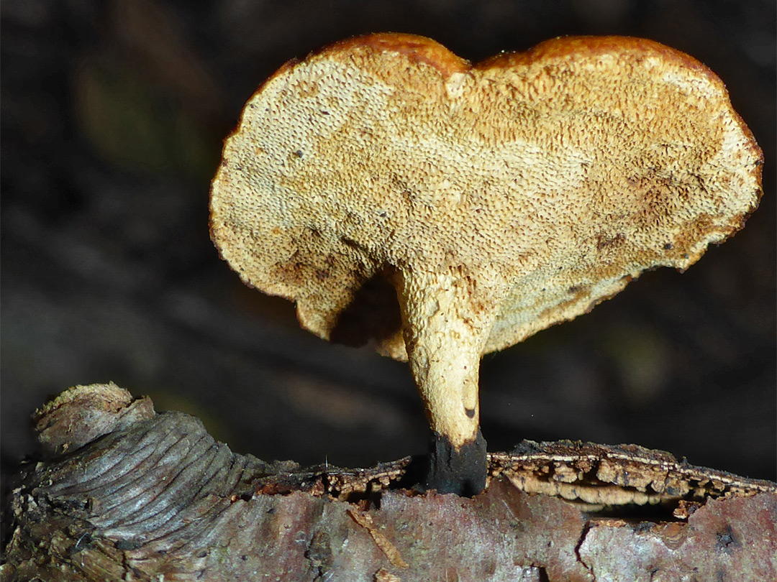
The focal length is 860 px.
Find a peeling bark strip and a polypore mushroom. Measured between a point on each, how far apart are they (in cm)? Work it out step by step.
Peeling bark strip: pixel (378, 537), depth ≈ 7.3 cm
Polypore mushroom: pixel (475, 197), depth ≈ 8.2 cm
Difference in the image plane ≈ 3.1 cm
Depth difference = 8.2 - 7.3 = 0.9 cm
Straight-line distance = √(difference in the image plane² + depth difference²) = √(3.1² + 0.9²) = 3.2 cm
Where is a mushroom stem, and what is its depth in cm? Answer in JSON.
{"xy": [447, 372], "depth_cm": 8.7}
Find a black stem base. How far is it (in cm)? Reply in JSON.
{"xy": [457, 466], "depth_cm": 8.4}
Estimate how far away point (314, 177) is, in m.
0.083
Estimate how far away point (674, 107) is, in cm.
7.3
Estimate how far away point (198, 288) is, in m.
0.118
